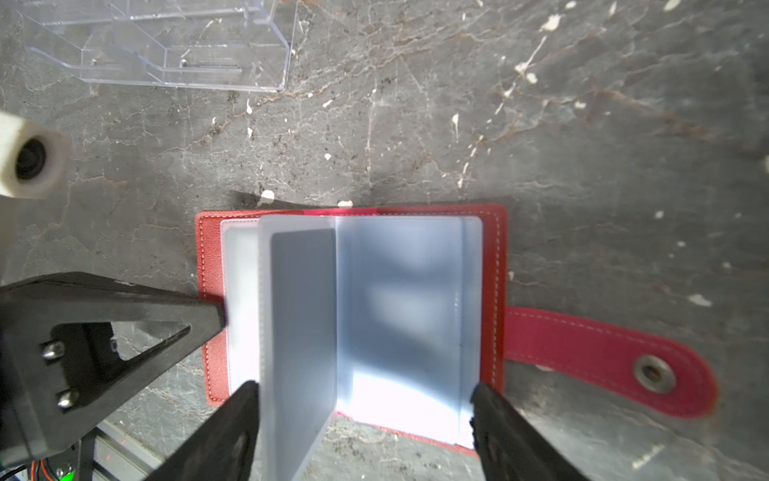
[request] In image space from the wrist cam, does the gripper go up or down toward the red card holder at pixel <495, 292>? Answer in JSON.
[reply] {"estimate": "up"}
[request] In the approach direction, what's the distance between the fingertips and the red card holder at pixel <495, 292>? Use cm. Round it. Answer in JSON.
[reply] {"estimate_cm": 3}
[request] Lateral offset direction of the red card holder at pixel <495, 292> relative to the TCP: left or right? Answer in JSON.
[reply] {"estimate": "right"}
